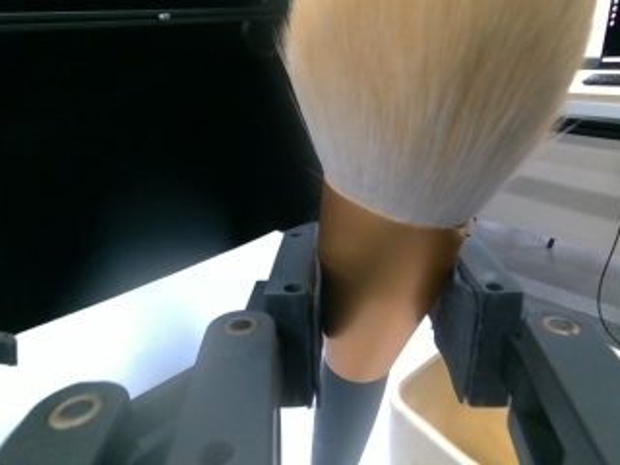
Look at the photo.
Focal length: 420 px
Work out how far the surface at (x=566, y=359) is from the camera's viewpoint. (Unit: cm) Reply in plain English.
From the lens, the surface at (x=566, y=359) is about 5.8 centimeters away.
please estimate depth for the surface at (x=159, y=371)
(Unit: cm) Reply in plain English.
The surface at (x=159, y=371) has a depth from the camera of 41.7 centimeters.
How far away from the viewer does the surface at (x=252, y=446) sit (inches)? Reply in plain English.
The depth of the surface at (x=252, y=446) is 1.9 inches.
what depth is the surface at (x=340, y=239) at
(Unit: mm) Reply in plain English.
Measured from the camera, the surface at (x=340, y=239) is 83 millimeters away.
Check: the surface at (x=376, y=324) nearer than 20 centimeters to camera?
yes
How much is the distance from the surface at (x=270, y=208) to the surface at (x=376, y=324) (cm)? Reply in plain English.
As the crow flies, the surface at (x=270, y=208) to the surface at (x=376, y=324) is 158.6 centimeters.
